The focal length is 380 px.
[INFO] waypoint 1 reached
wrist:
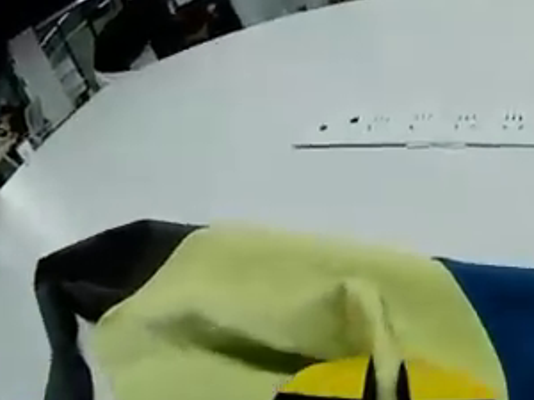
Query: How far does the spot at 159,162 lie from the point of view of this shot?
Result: ~536 millimeters
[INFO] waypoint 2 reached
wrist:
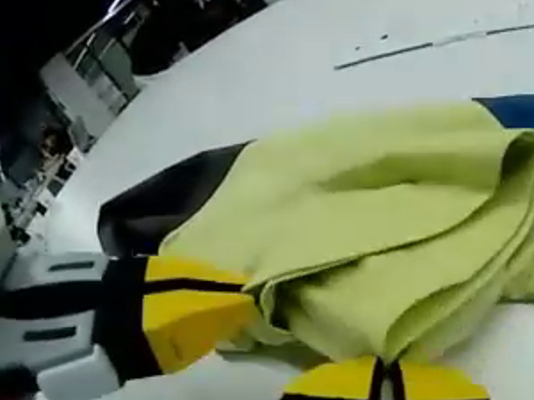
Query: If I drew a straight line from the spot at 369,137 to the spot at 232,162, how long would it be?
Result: ~168 millimeters
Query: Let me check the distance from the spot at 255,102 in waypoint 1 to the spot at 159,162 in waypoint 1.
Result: ~167 millimeters
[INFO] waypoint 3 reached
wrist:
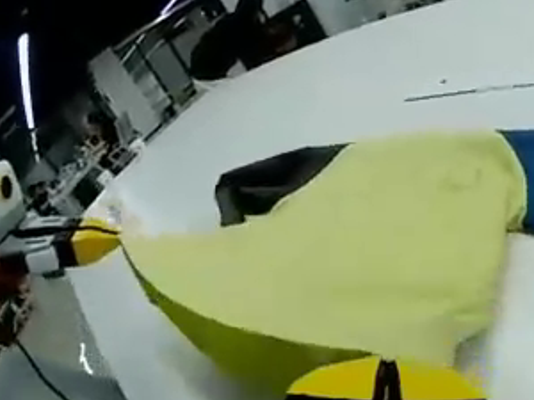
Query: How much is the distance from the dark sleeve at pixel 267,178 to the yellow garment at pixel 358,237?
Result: ~215 millimeters
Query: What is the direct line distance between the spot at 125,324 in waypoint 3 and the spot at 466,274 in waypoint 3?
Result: ~500 millimeters
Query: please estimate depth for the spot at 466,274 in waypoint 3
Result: ~243 millimeters
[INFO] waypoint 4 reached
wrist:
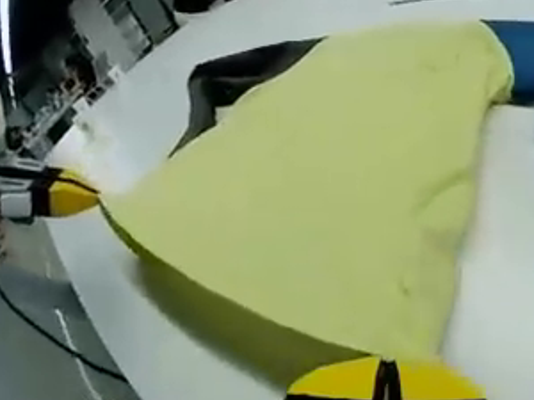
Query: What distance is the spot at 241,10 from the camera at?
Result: ~1197 millimeters
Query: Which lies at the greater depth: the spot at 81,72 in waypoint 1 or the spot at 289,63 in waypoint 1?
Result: the spot at 81,72 in waypoint 1
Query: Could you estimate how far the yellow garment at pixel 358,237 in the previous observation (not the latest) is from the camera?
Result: ~351 millimeters
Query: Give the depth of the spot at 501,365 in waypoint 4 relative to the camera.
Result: ~126 millimeters
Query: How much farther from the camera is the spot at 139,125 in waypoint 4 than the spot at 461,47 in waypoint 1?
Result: 321 millimeters
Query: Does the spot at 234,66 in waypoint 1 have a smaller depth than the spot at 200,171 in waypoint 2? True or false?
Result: false
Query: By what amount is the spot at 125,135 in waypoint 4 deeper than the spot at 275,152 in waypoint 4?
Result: ~428 millimeters
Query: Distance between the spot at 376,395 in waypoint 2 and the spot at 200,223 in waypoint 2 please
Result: ~254 millimeters
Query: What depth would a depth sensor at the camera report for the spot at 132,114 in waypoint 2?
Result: ~1366 millimeters
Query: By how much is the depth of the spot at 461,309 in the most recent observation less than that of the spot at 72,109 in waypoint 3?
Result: 5349 millimeters
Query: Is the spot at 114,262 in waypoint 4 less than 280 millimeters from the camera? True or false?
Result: false
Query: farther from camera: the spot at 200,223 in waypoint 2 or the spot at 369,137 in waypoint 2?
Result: the spot at 200,223 in waypoint 2
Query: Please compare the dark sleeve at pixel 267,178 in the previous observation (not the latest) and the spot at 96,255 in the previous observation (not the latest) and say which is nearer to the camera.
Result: the spot at 96,255 in the previous observation (not the latest)
